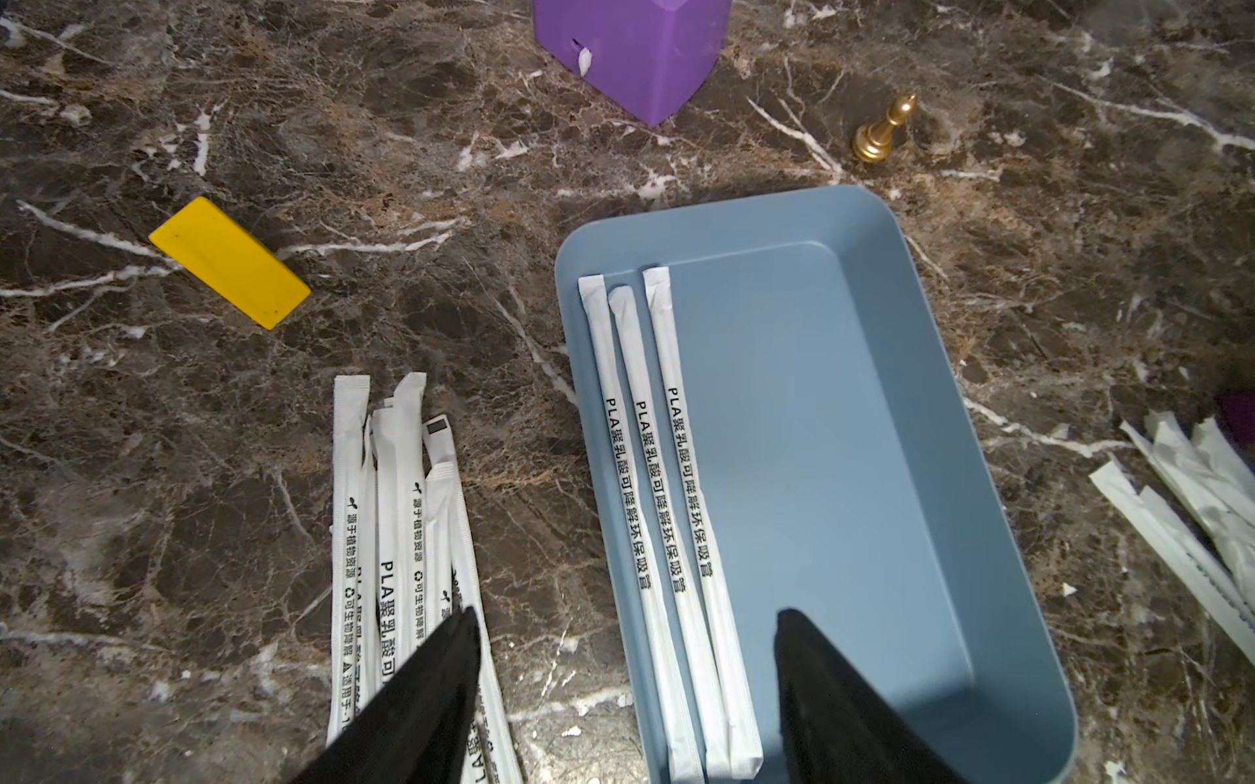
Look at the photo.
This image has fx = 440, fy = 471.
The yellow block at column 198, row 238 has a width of 3 cm.
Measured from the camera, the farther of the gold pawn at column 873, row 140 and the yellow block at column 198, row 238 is the gold pawn.
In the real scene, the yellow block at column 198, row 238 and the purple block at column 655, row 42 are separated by 25 cm, point to point.
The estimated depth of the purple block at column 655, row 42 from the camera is 24 cm.
